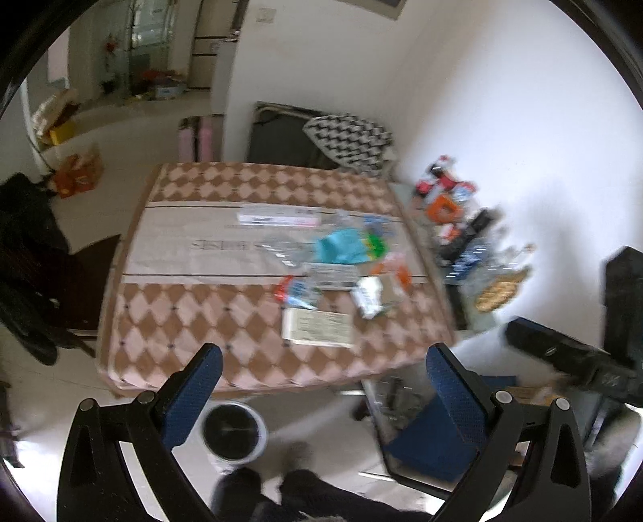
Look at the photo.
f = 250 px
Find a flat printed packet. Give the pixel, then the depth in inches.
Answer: (318, 327), 18 inches
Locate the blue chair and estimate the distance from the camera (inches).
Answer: (434, 438), 23 inches
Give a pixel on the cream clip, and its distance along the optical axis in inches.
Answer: I can't answer that: there isn't a cream clip in the photo.
